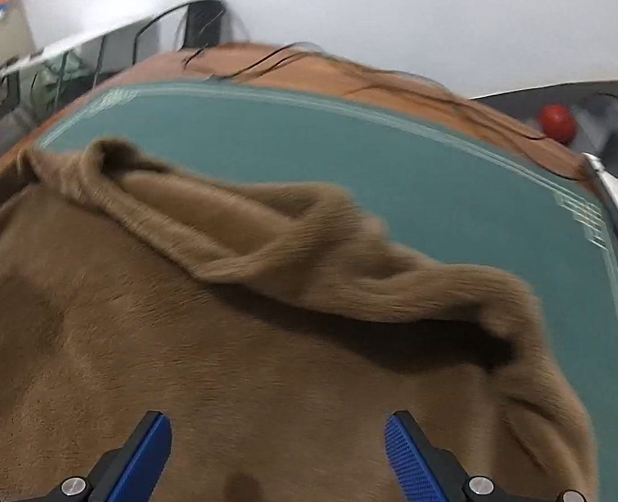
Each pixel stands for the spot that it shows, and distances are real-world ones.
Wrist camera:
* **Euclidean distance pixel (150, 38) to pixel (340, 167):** 2.212 meters
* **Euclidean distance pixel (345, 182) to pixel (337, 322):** 0.159 meters
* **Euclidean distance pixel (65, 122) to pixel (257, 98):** 0.300 meters
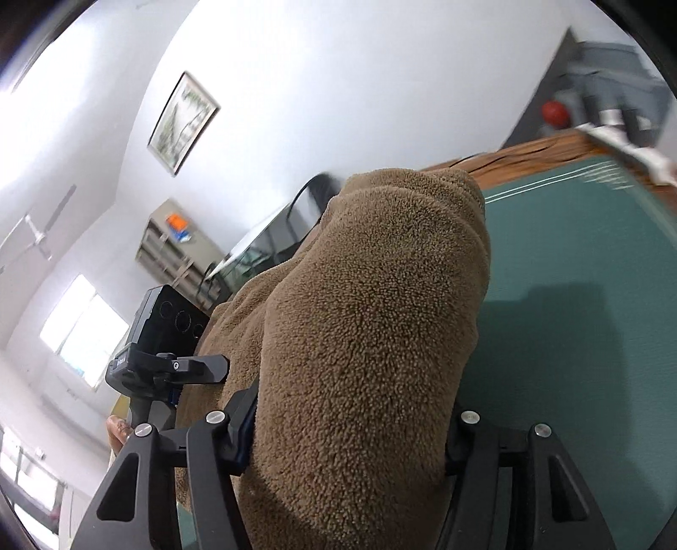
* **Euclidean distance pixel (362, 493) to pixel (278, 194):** 2.541 meters
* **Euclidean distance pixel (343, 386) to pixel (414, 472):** 0.040 meters
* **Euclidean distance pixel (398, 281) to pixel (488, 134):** 1.927 meters
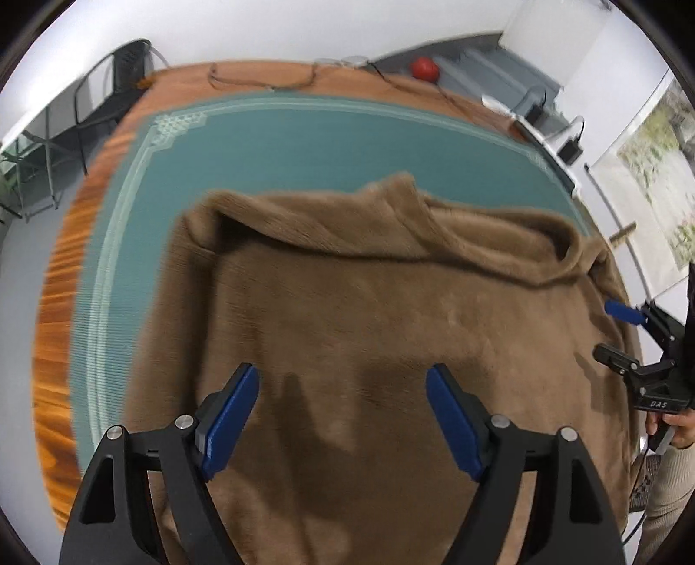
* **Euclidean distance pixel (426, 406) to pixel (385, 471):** 0.052 meters
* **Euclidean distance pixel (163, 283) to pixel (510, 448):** 0.191 meters
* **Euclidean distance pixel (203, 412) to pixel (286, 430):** 0.082 meters
